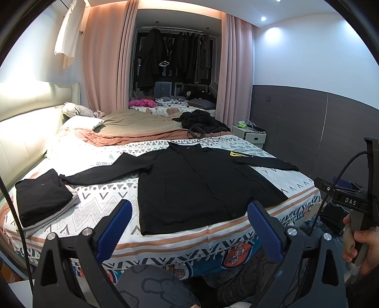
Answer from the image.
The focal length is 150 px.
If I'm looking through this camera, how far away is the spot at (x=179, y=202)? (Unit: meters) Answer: 0.483 m.
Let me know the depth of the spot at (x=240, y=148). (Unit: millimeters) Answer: 1146 mm.
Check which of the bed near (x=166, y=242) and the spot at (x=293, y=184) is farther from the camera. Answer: The spot at (x=293, y=184).
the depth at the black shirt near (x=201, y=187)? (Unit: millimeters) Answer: 584 mm.
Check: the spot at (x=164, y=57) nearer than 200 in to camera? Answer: Yes.
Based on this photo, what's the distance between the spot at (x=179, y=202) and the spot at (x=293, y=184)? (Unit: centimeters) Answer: 63.4 cm.
